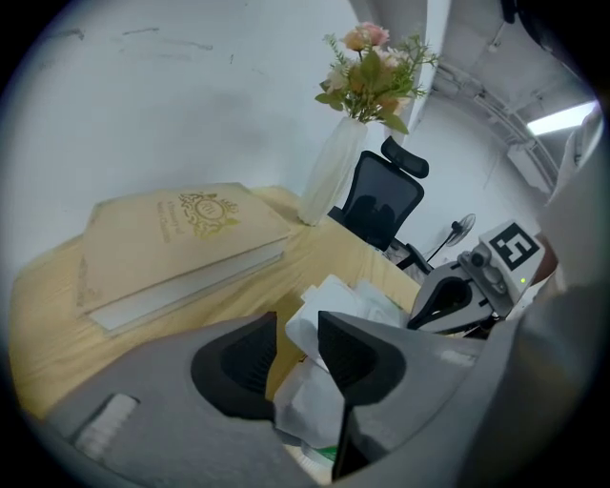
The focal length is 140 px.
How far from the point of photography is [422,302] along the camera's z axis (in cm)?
13.9

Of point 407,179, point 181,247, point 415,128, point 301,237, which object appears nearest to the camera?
point 181,247

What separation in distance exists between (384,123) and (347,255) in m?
0.248

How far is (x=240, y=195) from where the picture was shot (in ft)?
0.652

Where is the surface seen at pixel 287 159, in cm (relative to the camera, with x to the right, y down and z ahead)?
(-4.5, -23.5, 37.4)

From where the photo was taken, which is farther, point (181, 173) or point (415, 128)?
point (415, 128)

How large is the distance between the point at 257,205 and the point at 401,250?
337.6cm

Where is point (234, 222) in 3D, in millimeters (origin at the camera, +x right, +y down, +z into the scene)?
(-76, -22, 151)

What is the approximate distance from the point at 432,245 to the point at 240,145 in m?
3.677

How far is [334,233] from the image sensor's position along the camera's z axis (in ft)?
1.043

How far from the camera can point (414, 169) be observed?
745mm

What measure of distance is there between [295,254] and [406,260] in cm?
88.1

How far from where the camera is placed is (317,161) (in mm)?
236

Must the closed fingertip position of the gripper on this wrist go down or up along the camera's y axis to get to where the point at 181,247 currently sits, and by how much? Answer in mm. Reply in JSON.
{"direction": "up", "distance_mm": 49}

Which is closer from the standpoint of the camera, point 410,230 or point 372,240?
point 372,240

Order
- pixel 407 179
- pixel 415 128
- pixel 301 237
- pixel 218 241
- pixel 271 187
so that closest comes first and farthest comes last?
1. pixel 218 241
2. pixel 301 237
3. pixel 271 187
4. pixel 407 179
5. pixel 415 128

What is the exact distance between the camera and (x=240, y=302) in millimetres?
135

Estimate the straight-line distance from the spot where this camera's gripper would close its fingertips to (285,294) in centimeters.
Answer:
6.1

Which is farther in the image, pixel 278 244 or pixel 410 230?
pixel 410 230

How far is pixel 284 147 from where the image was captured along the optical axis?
334mm

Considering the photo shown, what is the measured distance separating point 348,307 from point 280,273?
0.093m

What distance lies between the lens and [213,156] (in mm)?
210

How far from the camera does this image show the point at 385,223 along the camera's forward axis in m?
0.930

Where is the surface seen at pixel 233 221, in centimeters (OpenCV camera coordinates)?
(-7.8, -2.3, 15.2)

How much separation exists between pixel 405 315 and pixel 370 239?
90.9cm

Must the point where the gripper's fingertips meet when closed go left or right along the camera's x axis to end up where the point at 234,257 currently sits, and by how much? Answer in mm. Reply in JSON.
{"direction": "left", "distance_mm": 72}

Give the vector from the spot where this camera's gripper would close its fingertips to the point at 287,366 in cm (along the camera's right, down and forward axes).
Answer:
(-2.2, 5.8, -0.5)
